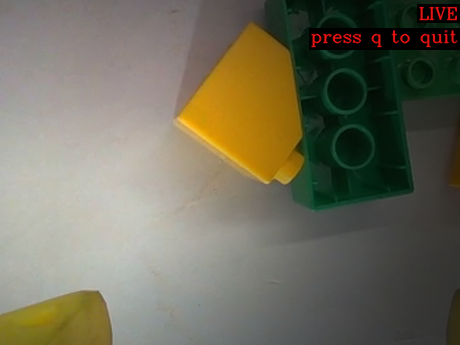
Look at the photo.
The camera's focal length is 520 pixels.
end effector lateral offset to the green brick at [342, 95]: Right by 0.7 inches
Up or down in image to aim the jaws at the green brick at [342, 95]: Up
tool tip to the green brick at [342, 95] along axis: 2.8 inches
